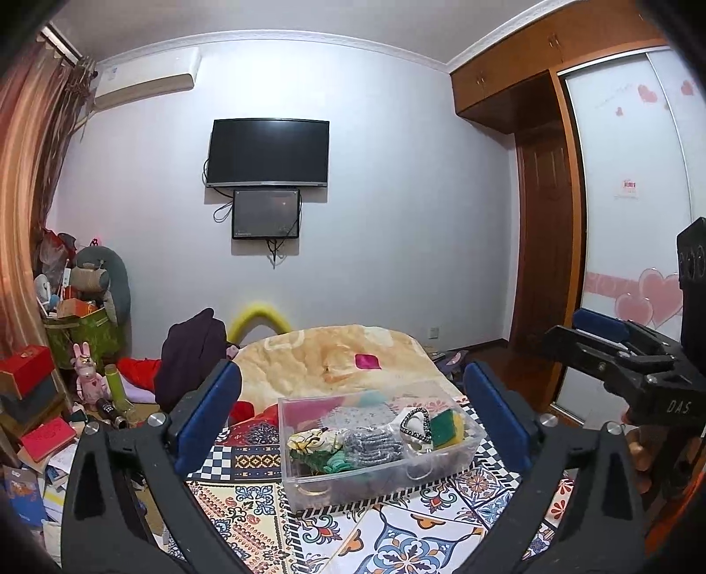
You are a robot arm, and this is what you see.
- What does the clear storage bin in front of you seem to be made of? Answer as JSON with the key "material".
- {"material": "plastic"}
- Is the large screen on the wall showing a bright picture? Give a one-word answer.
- No
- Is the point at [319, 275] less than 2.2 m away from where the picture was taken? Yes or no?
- yes
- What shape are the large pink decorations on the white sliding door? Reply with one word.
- Heart
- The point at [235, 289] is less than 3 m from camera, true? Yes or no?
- yes
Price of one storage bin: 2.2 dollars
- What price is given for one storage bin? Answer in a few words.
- 2.2 dollars
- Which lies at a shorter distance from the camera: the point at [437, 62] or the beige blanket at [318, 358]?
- the beige blanket at [318, 358]
